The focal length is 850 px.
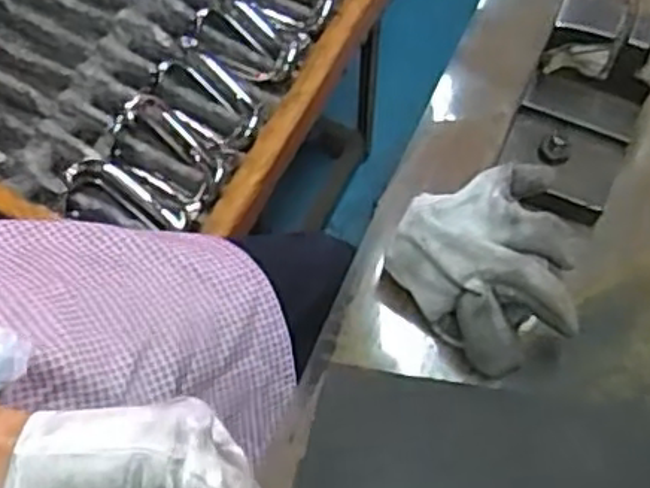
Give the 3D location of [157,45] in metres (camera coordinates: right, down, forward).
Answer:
(-0.160, -0.189, 0.816)

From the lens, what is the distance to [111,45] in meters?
0.810

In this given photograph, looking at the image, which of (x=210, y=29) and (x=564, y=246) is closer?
(x=564, y=246)

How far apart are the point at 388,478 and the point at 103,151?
47.8 centimetres

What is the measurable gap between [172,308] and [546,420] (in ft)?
0.826

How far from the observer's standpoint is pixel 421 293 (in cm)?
43.5

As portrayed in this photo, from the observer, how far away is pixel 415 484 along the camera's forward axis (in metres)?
0.418

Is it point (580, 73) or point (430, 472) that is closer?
point (430, 472)

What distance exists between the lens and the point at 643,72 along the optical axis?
0.454m

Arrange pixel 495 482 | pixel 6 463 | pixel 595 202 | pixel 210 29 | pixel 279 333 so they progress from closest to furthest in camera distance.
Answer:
pixel 6 463, pixel 495 482, pixel 595 202, pixel 279 333, pixel 210 29

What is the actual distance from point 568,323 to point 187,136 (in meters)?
0.474

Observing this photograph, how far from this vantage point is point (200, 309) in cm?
56.8

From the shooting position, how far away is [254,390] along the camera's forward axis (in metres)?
0.577

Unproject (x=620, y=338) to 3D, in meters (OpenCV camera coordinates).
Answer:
(0.157, 0.050, 0.460)

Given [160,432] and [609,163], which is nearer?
[160,432]

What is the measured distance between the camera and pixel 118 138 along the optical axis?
0.776 metres

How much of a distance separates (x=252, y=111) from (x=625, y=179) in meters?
0.402

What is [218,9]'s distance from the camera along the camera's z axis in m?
0.838

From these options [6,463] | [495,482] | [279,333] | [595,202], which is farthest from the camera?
[279,333]

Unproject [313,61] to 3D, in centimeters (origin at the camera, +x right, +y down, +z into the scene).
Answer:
(-1.1, -16.9, 80.5)

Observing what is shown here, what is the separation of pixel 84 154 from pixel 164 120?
3.09 inches

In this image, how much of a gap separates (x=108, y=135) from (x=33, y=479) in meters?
0.509

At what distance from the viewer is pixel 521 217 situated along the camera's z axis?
0.413 meters
